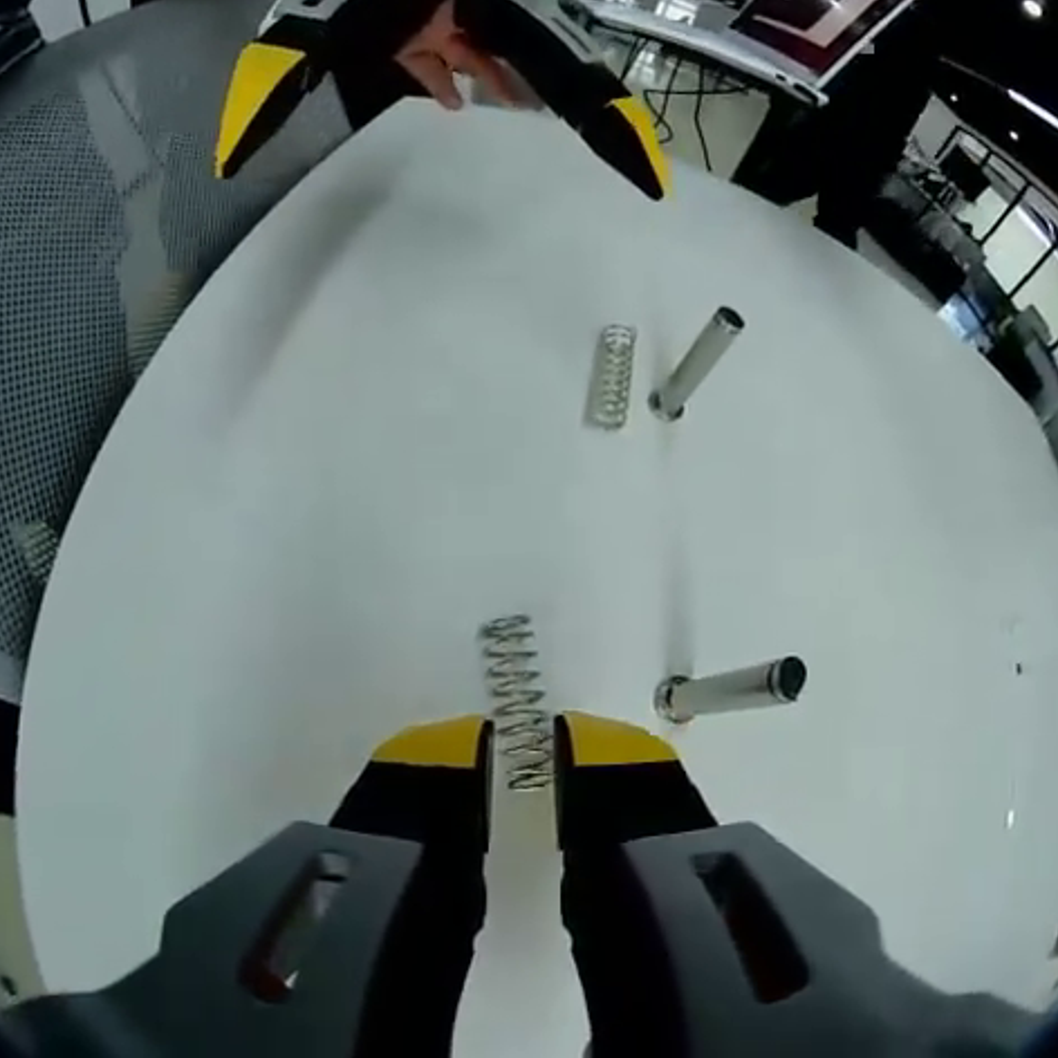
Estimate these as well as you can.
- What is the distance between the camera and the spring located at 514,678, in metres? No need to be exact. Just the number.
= 0.14
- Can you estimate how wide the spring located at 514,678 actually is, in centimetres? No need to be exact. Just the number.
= 2
